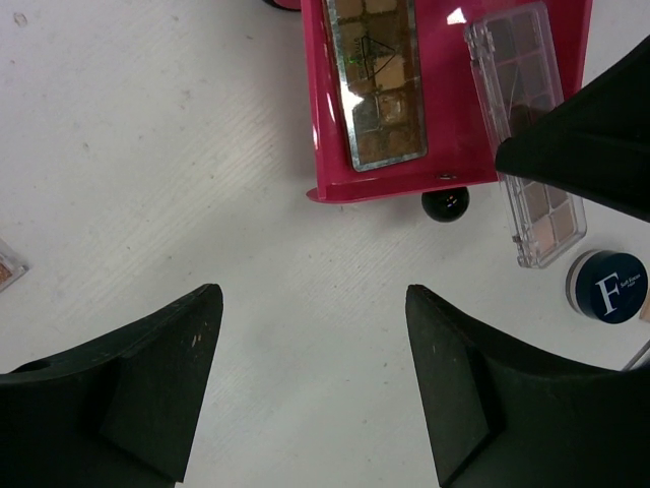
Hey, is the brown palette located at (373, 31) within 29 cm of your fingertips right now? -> yes
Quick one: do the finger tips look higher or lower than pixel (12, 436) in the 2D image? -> higher
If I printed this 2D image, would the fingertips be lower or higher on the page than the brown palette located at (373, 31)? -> lower
